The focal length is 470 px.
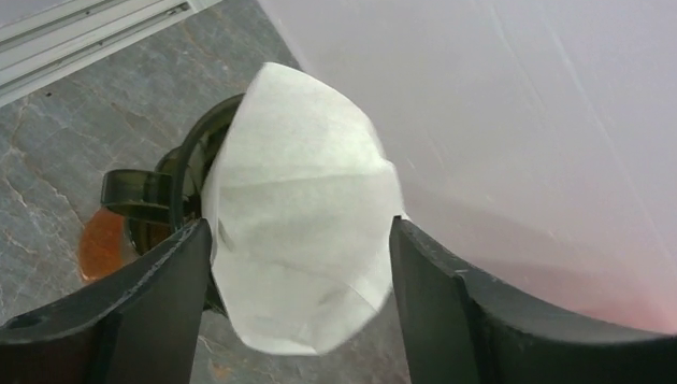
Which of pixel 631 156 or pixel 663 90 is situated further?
pixel 631 156

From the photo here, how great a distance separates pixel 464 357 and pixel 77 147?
0.34m

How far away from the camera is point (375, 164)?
179 millimetres

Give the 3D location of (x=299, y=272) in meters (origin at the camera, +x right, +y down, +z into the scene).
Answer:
(-0.015, 0.029, 0.170)

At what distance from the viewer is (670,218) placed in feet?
1.29

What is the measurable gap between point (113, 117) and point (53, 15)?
0.353 feet

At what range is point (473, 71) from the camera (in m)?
0.41

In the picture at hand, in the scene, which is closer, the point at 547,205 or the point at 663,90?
the point at 663,90

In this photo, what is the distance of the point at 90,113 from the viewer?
1.140 feet

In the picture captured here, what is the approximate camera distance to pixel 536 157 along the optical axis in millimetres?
425

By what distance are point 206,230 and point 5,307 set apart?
0.24 meters

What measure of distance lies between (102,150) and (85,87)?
5.2 centimetres

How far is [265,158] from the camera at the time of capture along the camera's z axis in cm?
16.7

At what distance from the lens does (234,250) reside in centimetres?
16.4

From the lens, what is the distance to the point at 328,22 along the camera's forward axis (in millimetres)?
455

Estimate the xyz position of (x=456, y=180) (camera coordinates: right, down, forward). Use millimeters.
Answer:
(120, -13, 488)

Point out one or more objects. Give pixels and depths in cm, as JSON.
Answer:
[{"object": "side wall", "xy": [543, 75], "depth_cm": 37.7}, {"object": "white coffee filter", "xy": [300, 207], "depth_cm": 16.9}]

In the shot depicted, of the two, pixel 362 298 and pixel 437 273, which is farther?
pixel 362 298
